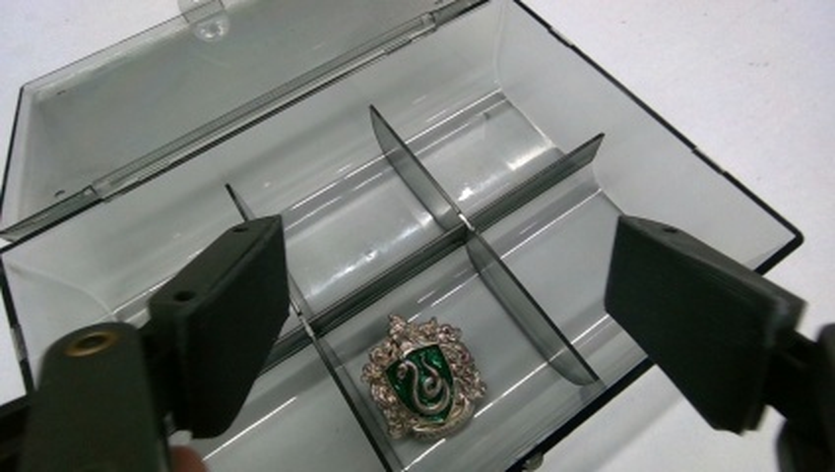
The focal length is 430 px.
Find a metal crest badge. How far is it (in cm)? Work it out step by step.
Pixel: (422, 376)
Edges: (393, 315), (447, 435)
Span in the image = sqrt((447 - 393)^2 + (435 - 315)^2) = 132 px
True span ≈ 4.2 cm
Distance from the camera = focal length * true span / span in the image = 430 * 4.2 / 132 = 13.7 cm
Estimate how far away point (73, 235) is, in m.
0.14
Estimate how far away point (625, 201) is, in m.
0.16
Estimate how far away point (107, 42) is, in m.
0.22
